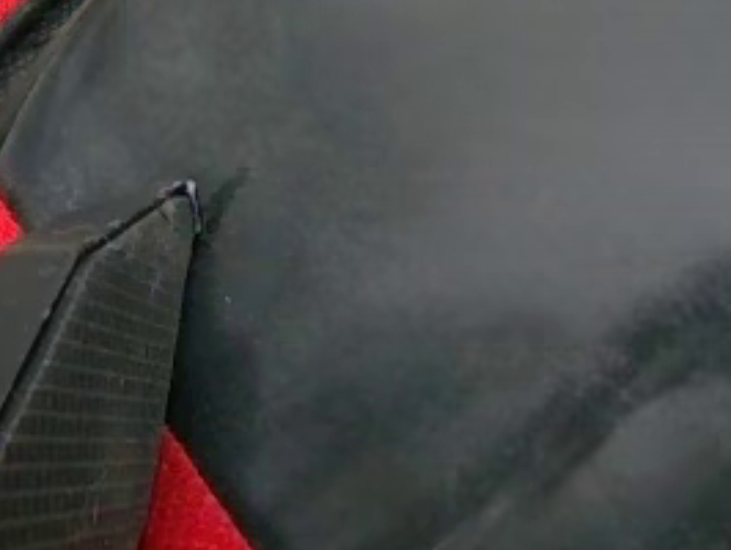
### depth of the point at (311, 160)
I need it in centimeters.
11.0

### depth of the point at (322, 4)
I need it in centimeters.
11.5

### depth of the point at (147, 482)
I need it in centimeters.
9.2

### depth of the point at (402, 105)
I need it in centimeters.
11.1

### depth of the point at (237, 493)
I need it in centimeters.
9.8

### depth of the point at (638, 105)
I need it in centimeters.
10.7

